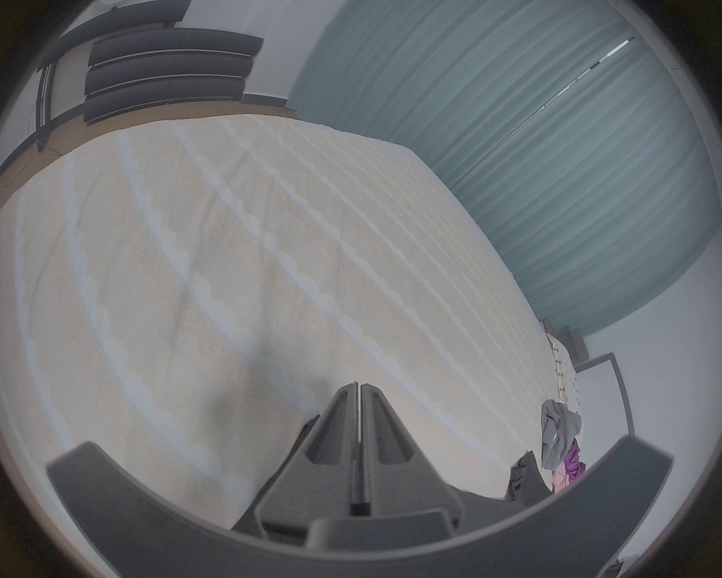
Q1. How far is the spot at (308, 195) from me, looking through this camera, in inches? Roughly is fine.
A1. Estimated at 9 in.

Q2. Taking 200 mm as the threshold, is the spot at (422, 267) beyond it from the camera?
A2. yes

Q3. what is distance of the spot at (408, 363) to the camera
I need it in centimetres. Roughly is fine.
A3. Looks like 20 cm.

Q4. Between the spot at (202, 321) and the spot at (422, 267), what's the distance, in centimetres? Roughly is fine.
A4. About 30 cm apart.

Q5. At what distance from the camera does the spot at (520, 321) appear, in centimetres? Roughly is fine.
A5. It's roughly 61 cm from the lens.

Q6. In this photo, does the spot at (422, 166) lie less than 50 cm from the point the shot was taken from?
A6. no

